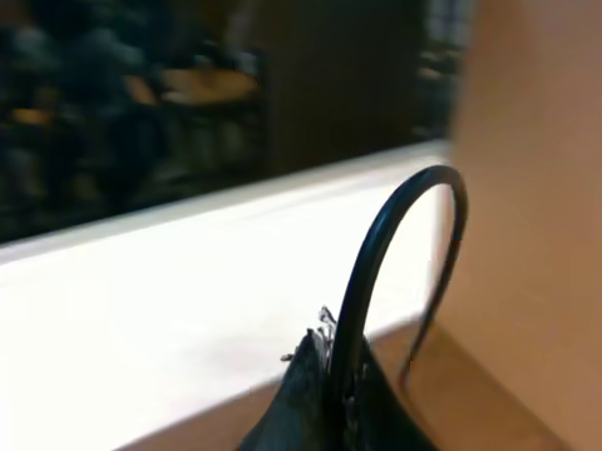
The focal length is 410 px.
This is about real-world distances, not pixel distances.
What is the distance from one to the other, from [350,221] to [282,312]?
0.19m

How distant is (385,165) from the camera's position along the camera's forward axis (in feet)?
2.19

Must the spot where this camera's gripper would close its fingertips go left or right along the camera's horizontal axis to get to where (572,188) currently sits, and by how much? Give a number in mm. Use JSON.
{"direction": "right", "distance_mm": 354}

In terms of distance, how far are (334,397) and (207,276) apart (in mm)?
549

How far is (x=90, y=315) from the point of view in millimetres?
549

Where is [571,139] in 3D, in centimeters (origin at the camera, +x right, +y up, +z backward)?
(34.7, 11.0, -49.7)

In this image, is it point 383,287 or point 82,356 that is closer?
point 82,356

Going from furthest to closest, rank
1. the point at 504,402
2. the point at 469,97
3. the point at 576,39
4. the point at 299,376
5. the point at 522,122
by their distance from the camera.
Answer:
1. the point at 504,402
2. the point at 469,97
3. the point at 522,122
4. the point at 576,39
5. the point at 299,376

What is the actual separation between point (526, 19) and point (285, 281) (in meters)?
0.51

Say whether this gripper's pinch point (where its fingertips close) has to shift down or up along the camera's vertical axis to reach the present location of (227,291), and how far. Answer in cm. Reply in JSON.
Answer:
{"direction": "down", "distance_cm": 6.6}

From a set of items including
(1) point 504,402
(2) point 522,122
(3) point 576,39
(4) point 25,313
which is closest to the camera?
(3) point 576,39

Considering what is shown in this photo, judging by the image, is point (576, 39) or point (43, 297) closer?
point (576, 39)

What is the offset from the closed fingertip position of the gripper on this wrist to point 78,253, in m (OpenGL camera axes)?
(-0.275, 0.000, -0.415)

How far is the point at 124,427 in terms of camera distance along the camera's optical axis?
66.0 cm

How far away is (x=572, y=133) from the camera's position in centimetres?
49.3

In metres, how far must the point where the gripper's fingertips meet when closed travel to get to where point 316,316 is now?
0.66

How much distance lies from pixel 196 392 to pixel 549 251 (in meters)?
0.60

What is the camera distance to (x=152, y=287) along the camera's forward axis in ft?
1.87

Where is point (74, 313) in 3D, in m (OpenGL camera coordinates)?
(-0.289, -0.114, -0.538)

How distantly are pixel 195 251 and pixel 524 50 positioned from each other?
20.54 inches

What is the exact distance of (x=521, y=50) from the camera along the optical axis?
52.5cm

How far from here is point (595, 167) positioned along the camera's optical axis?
47.9 centimetres

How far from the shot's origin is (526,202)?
0.59m

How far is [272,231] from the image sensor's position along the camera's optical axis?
612 mm

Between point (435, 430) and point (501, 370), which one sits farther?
point (501, 370)

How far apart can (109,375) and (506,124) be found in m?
0.69

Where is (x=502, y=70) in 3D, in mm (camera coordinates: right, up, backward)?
(289, 222, -562)
